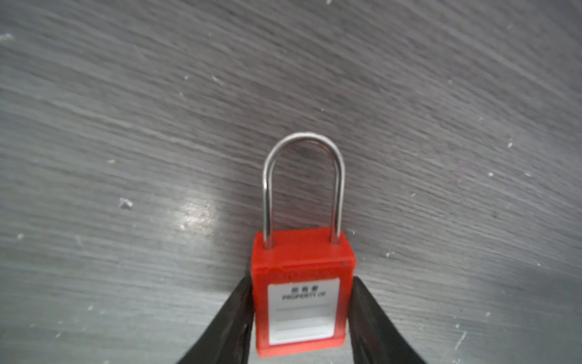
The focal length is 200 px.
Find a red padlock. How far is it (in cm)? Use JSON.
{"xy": [304, 262], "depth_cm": 7.4}
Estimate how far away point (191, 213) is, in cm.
8.2
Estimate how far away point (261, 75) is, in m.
0.07
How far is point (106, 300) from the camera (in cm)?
8.9
